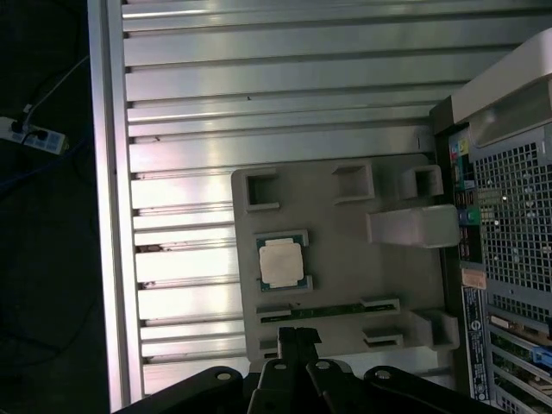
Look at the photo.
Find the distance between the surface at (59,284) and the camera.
approx. 1.122 metres

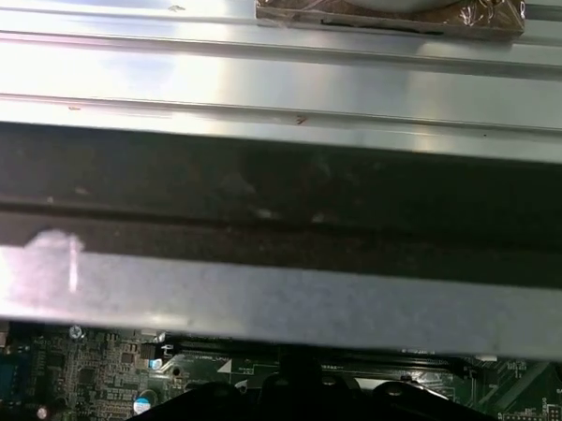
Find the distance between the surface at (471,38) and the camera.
approx. 0.229 metres

